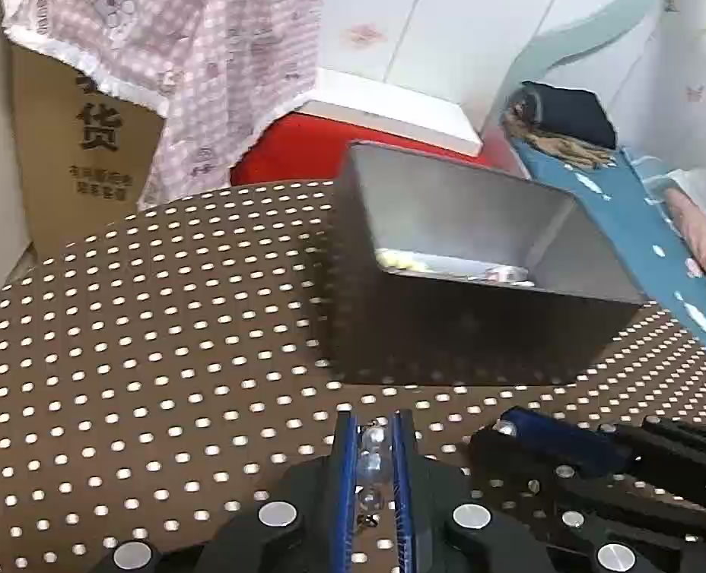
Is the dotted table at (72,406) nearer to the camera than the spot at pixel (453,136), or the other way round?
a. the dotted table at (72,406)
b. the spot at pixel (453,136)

a. the dotted table at (72,406)

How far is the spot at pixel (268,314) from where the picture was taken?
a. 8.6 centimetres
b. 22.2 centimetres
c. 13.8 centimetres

b. 22.2 centimetres

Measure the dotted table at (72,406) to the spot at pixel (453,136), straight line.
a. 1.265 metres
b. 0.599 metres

a. 1.265 metres

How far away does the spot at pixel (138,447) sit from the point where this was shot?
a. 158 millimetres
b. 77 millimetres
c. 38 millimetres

a. 158 millimetres

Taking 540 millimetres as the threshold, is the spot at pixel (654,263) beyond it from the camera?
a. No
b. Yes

b. Yes

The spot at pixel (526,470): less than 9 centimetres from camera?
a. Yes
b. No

b. No

